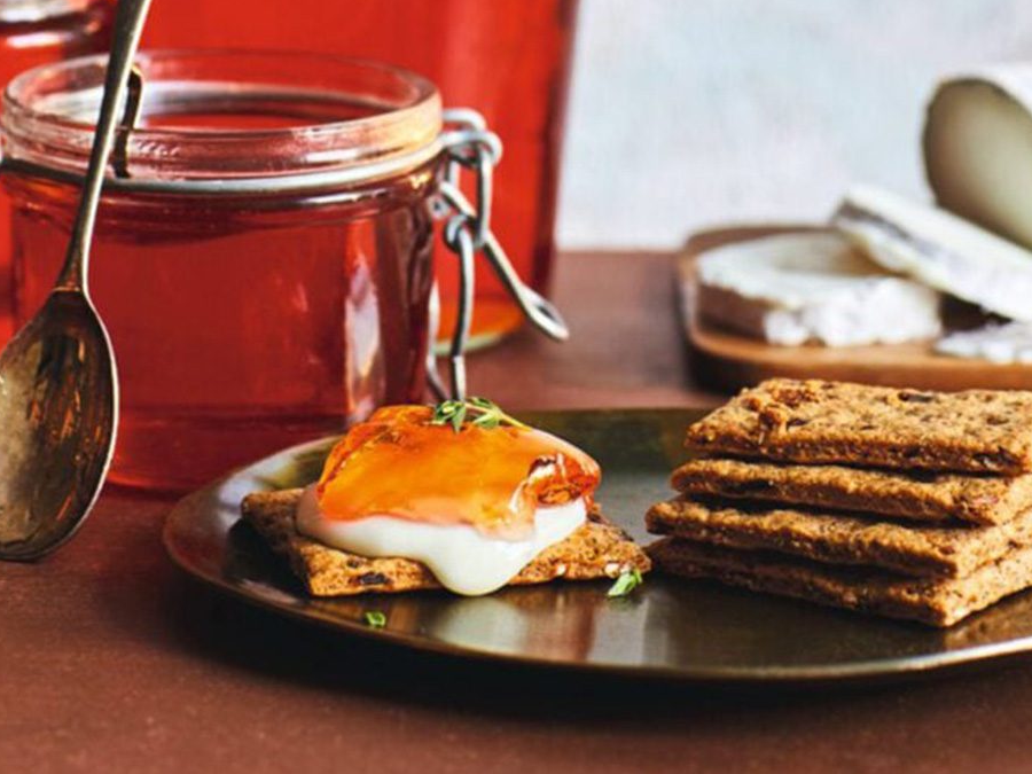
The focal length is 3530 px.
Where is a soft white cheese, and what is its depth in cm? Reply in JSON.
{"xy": [442, 542], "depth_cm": 58.6}
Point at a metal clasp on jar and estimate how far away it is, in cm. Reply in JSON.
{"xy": [476, 240], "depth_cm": 68.7}
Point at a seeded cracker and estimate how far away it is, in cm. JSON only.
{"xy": [857, 537], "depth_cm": 58.2}
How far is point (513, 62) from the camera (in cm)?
73.4
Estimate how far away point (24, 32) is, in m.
0.675
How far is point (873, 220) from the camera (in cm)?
76.3
